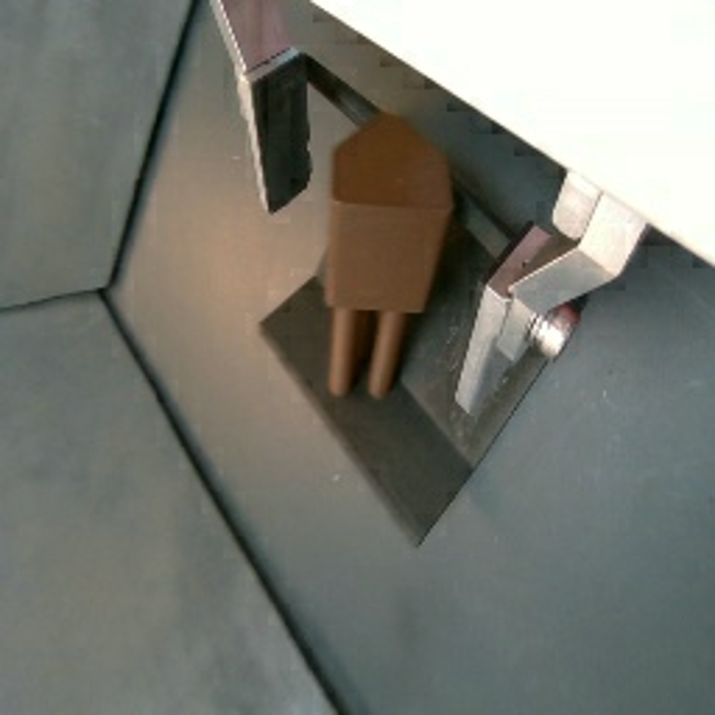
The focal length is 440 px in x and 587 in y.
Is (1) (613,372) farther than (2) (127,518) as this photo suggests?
No

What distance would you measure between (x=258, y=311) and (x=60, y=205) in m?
0.187

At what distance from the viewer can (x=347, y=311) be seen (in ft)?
0.586

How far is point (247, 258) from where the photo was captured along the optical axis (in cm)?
29.0

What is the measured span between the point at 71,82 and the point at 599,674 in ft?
1.363

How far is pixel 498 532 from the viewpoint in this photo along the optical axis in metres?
0.214

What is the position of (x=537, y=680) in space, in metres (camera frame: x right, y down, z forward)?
(0.091, 0.117, 0.209)

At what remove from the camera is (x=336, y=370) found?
0.210 metres

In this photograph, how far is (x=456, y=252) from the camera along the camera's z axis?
0.208 meters

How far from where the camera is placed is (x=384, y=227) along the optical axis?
14.2 cm

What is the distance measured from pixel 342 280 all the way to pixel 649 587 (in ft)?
0.529

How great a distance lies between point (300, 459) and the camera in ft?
0.911

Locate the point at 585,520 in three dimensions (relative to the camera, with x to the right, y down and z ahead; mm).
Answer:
(105, 55, 193)

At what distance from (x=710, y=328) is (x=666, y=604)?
0.285 feet

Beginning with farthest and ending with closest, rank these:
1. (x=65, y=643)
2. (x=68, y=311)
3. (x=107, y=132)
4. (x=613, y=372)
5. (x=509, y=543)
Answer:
(x=68, y=311), (x=107, y=132), (x=65, y=643), (x=509, y=543), (x=613, y=372)

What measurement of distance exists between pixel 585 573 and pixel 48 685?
314 millimetres

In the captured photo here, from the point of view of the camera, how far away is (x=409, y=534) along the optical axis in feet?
0.654

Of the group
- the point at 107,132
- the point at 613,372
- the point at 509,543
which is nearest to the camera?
the point at 613,372

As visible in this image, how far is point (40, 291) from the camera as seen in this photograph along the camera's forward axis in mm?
367

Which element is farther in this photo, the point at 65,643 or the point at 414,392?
the point at 65,643

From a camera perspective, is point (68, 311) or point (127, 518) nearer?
point (127, 518)

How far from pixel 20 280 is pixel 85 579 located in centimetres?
20.0

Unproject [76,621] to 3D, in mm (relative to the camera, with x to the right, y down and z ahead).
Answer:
(-179, 130, 283)
